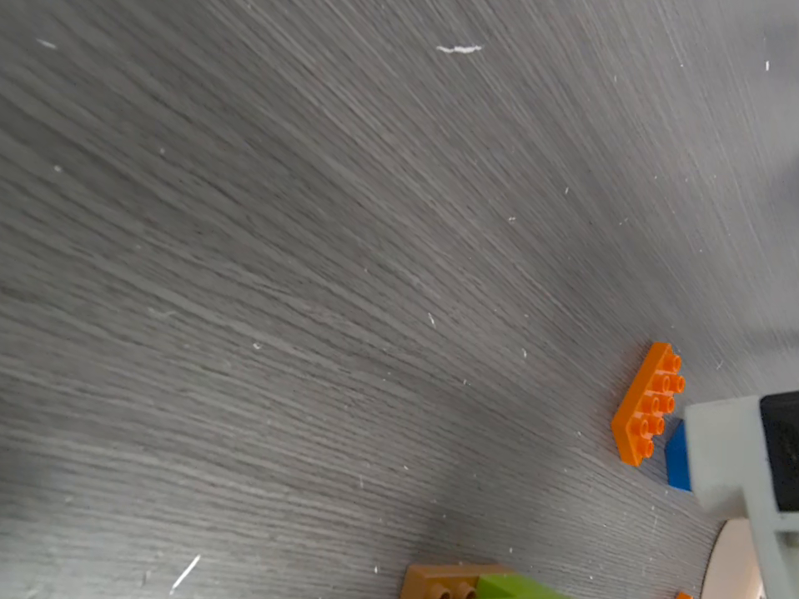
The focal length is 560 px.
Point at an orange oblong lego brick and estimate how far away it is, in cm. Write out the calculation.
Location: (650, 395)
Edges: (621, 458), (673, 352)
Size in the image = sqrt((673 - 621)**2 + (458 - 352)**2) = 118 px
Physical size ~ 6.8 cm
Distance = focal length * physical size / size in the image = 560 * 6.8 / 118 = 32.3 cm
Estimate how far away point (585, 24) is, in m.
0.244
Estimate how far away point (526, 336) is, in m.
0.240
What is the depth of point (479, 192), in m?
0.208
